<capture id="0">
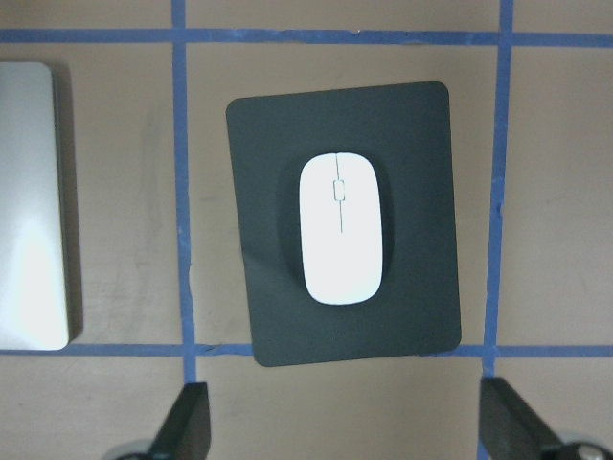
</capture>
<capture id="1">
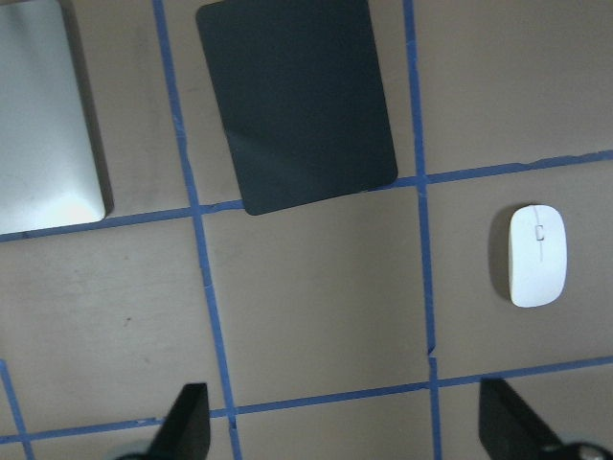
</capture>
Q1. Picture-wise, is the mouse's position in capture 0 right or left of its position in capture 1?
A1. left

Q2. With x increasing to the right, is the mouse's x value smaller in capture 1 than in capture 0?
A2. no

